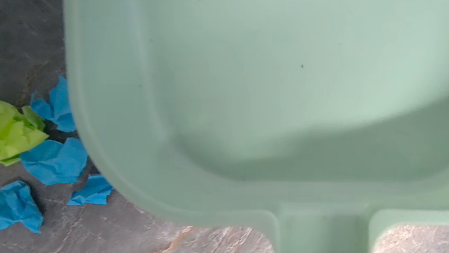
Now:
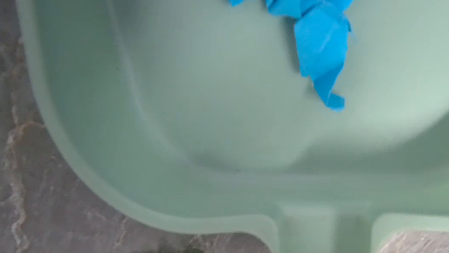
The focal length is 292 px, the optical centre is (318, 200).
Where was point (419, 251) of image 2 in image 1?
out of view
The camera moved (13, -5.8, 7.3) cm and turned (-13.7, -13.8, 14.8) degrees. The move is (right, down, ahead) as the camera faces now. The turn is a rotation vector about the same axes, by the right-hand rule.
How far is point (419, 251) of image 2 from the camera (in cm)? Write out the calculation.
Match in image 1: out of view, so can't triangulate
Estimated depth ≈ 12.7 cm
